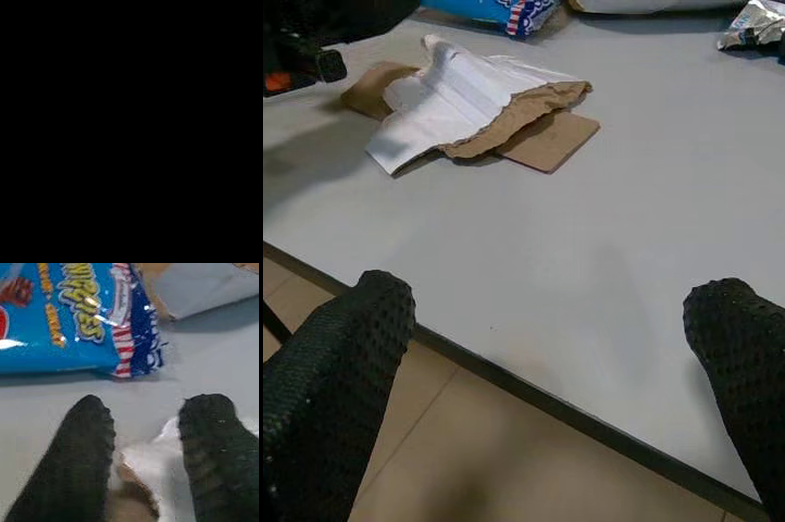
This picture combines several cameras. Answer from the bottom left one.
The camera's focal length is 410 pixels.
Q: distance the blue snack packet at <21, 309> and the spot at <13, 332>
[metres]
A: Roughly 0.016 m in a straight line.
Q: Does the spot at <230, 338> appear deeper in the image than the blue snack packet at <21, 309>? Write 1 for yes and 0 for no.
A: 1
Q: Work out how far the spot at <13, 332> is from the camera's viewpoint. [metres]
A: The camera is 0.197 m from the spot at <13, 332>.
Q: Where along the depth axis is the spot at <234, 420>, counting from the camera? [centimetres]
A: It's roughly 9.0 cm from the lens.
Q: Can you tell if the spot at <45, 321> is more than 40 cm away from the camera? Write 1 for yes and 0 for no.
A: 0
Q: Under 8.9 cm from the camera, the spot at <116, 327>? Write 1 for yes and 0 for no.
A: 0
